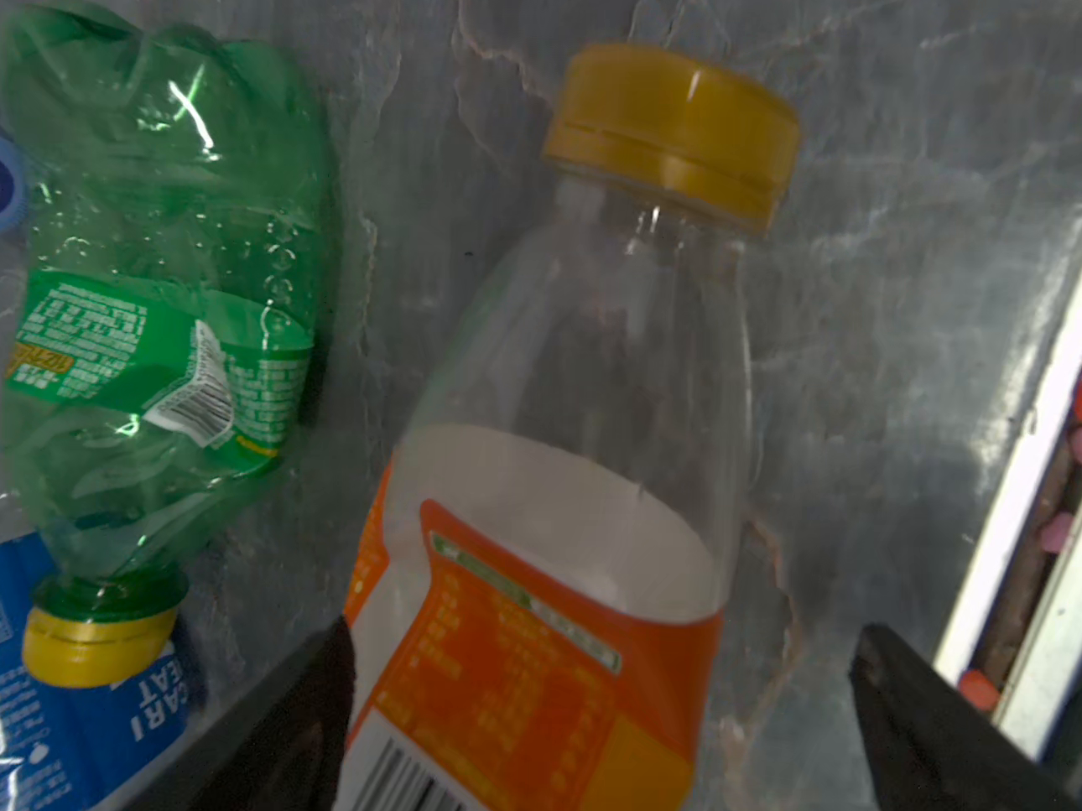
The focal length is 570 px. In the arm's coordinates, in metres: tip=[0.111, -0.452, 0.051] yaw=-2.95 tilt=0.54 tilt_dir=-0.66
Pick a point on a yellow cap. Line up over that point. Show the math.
Yellow cap: pixel (78, 654)
Going straight down, the gripper lands at: (647, 567)
Error right in the image ~ -0.132 m
Error up in the image ~ -0.022 m
Image right, in the arm's axes = (cos(yaw), sin(yaw)) = (cos(-2.95), sin(-2.95)) = (-0.982, -0.190)
Image up, in the arm's axes = (-sin(yaw), cos(yaw)) = (0.190, -0.982)
Move = error right * image right + error up * image up = -0.132 * (-0.982, -0.190) + (-0.022) * (0.190, -0.982) = (0.125, 0.047) m
Goal = tip + move = (0.111, -0.452) + (0.125, 0.047) = (0.236, -0.405) m
Length of the move = sqrt(0.125**2 + 0.047**2) = 0.134 m
Lined up before moving (within 0.02 m)? 0.134 >= 0.02, so no
